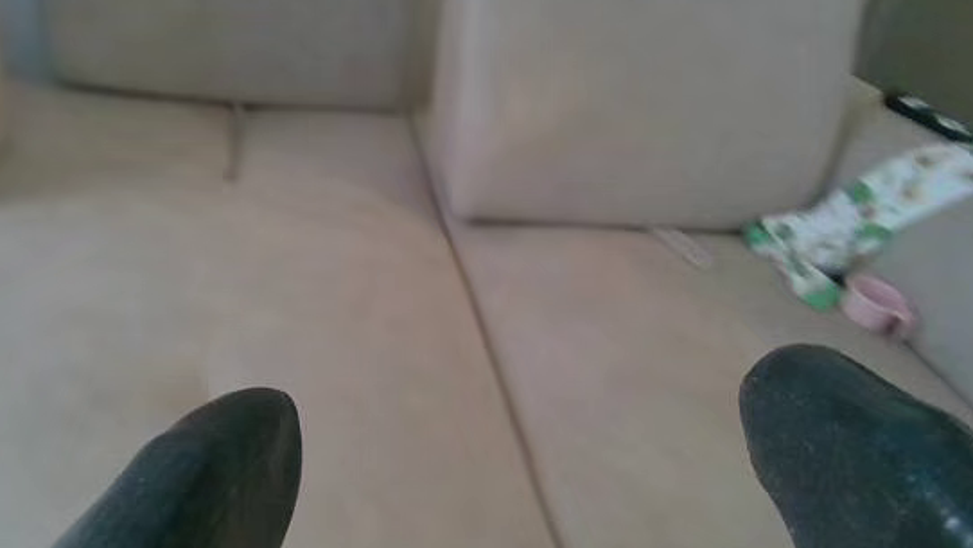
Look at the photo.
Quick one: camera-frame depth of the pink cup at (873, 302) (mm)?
I'd say 914 millimeters.

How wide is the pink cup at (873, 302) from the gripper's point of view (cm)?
9.3 centimeters

